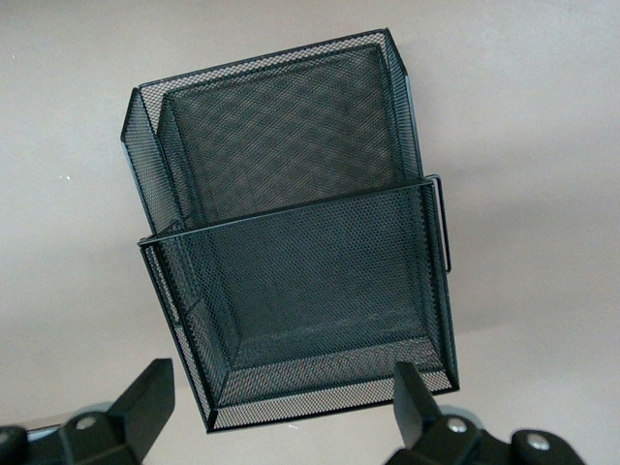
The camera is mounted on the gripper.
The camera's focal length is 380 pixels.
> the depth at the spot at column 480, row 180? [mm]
445 mm
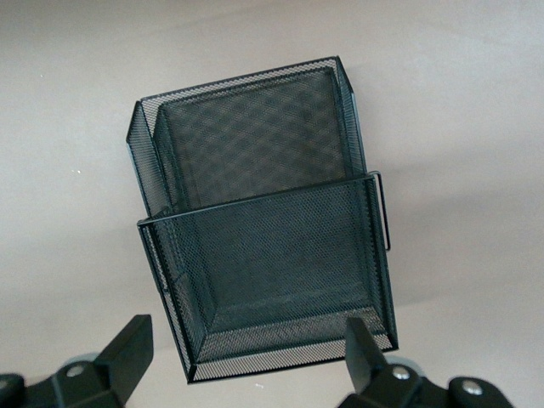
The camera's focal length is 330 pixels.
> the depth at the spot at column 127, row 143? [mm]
347 mm
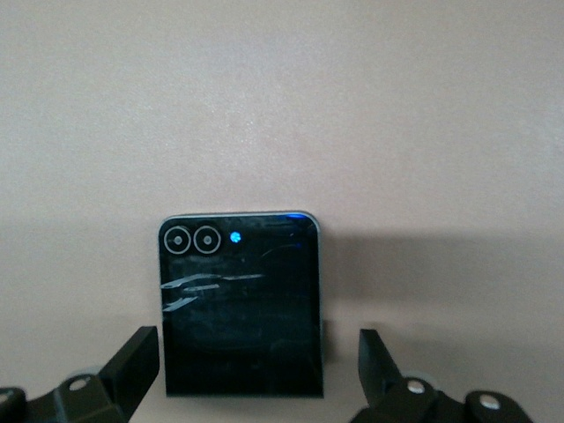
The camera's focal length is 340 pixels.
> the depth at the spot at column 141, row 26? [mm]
161 mm
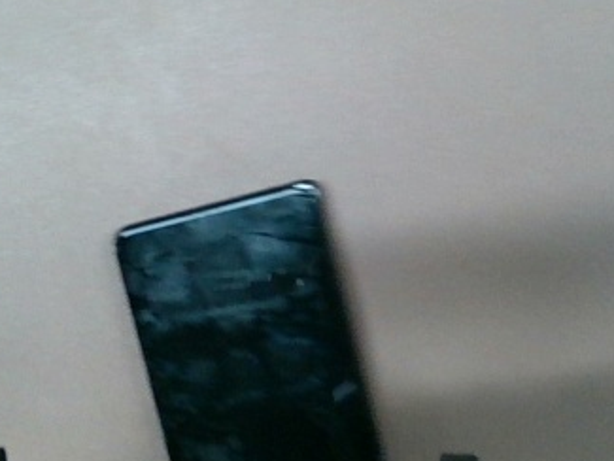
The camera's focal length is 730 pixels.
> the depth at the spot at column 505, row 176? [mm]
242 mm
